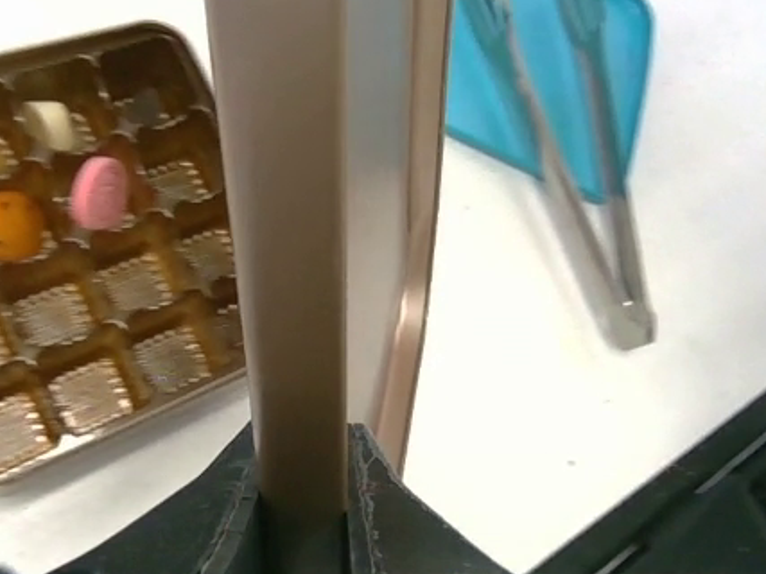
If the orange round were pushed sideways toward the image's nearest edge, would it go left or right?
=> Left
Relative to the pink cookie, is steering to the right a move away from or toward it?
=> Away from
